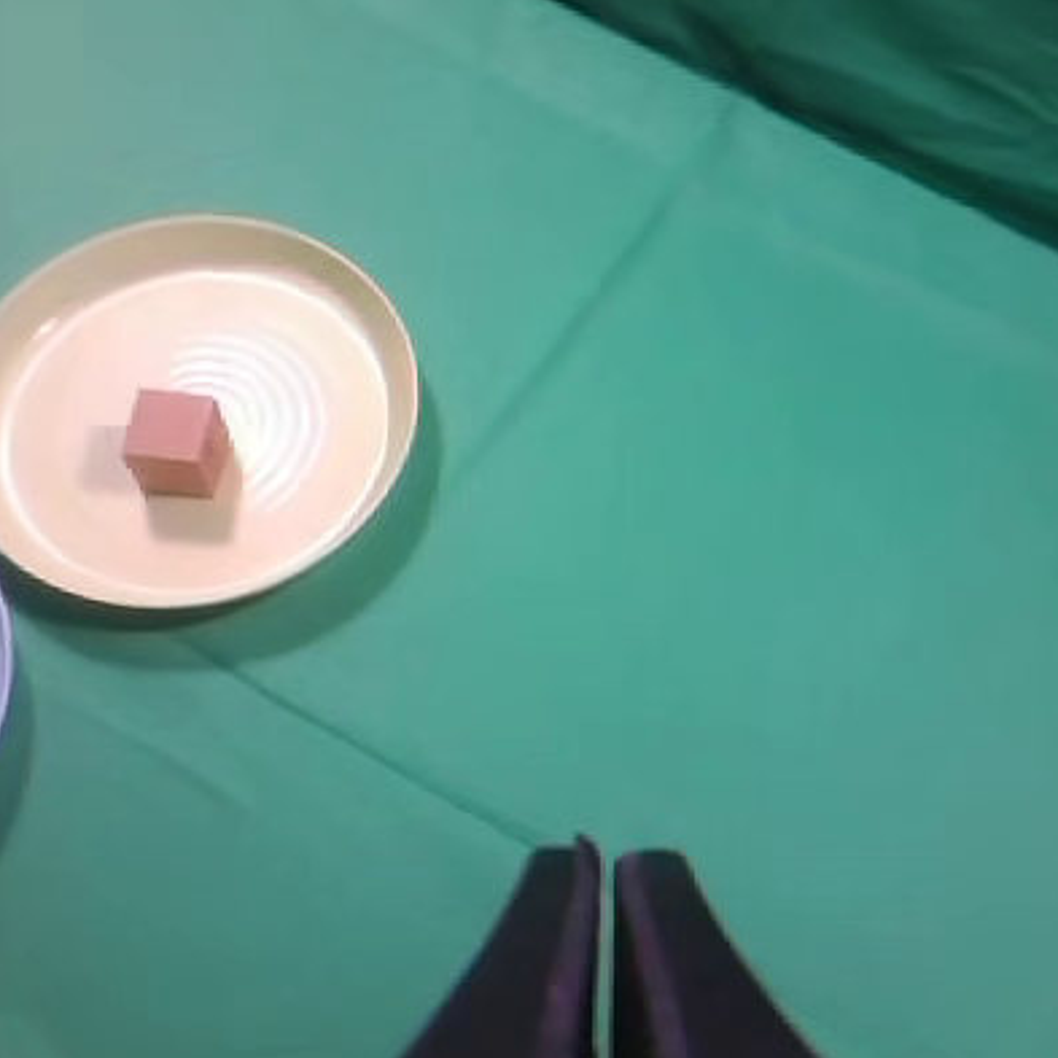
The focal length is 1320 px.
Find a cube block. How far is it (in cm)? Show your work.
Location: (179, 450)
Edges: (125, 438), (231, 451)
Size in the image = sqrt((231 - 125)^2 + (451 - 438)^2) = 107 px
Actual size: about 4.2 cm
Depth = focal length * actual size / size in the image = 1320 * 4.2 / 107 = 51.8 cm
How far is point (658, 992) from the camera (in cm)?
8.9
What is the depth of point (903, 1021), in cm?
46.7
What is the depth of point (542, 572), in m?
0.548
